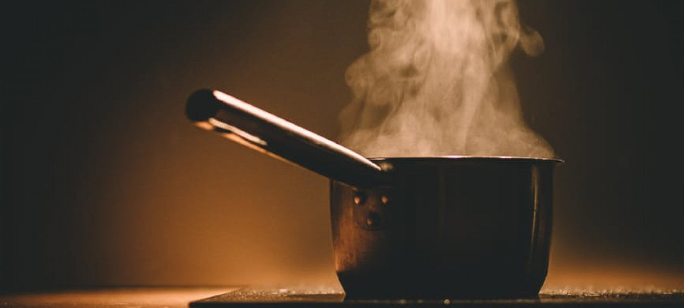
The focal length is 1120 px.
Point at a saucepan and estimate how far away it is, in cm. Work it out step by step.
Pixel: (410, 209)
Edge pixels: (186, 111), (547, 264)
Span in pixels = √((547 - 186)² + (264 - 111)²) = 392 px
Real span ≈ 28.8 cm
Depth = focal length · real span / span in pixels = 1120 · 28.8 / 392 = 82.3 cm
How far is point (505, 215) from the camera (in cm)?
82.5
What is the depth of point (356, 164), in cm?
79.4
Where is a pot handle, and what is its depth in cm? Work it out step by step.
Pixel: (281, 138)
Edge pixels: (188, 100), (388, 182)
Span in pixels = √((388 - 188)² + (182 - 100)²) = 216 px
Real span ≈ 14.3 cm
Depth = focal length · real span / span in pixels = 1120 · 14.3 / 216 = 74.1 cm
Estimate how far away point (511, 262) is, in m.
0.822
